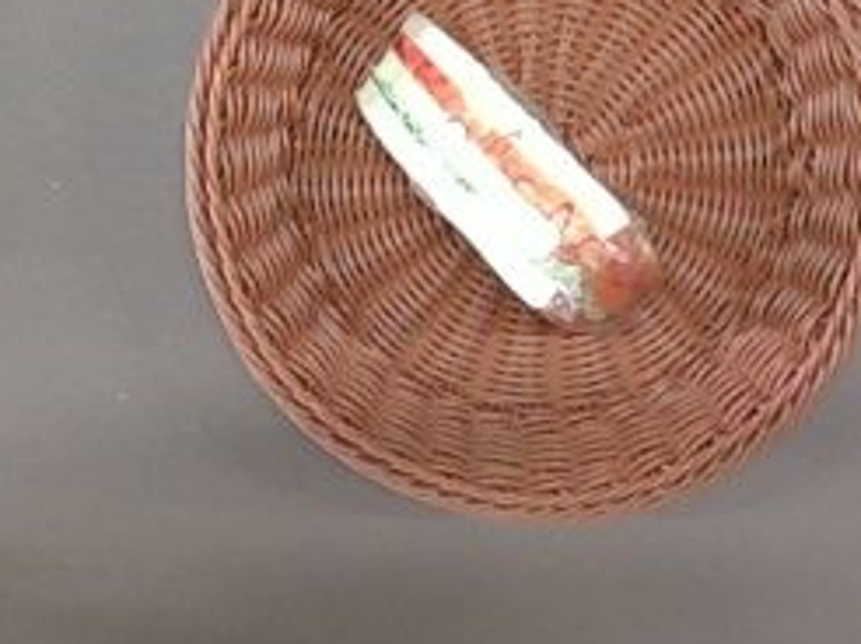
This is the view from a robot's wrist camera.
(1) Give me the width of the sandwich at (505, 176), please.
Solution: Roughly 2.0 in.
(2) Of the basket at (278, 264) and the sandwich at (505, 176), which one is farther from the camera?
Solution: The basket is the more distant one.
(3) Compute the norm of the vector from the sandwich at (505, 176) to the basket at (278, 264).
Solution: Roughly 5.1 in in a straight line.
